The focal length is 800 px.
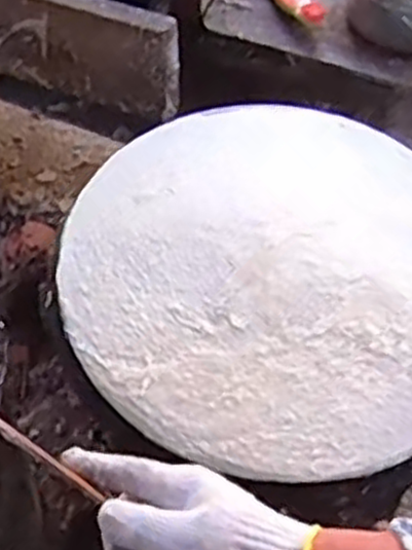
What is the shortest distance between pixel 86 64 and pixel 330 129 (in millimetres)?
289

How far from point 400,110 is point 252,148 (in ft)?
0.662

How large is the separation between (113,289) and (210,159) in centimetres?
16.2

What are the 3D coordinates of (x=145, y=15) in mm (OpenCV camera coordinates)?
(-63, -270, 804)

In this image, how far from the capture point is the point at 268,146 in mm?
757

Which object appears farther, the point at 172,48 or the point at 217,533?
the point at 172,48

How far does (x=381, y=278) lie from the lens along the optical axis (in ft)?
2.274

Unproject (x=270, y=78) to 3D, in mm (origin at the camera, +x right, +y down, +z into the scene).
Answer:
(73, -222, 886)

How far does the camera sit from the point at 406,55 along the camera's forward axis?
82.0cm

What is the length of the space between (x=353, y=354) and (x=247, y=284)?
0.103 metres

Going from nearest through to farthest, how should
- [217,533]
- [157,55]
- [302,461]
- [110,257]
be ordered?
[217,533]
[302,461]
[110,257]
[157,55]

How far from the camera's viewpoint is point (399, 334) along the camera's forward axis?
66.6cm

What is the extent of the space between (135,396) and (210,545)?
0.189 m

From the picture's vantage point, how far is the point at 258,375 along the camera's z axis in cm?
64.0

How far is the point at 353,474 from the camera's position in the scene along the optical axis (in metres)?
0.609

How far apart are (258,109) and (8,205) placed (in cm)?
75.7

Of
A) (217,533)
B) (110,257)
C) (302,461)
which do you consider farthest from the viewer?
(110,257)

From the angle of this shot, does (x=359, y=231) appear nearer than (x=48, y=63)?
Yes

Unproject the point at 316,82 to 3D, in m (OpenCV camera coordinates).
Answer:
(0.123, -0.213, 0.869)

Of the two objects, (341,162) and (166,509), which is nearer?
(166,509)

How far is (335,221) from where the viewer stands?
28.45 inches

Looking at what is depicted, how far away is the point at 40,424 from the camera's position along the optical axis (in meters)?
1.137

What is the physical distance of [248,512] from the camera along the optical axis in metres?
0.479
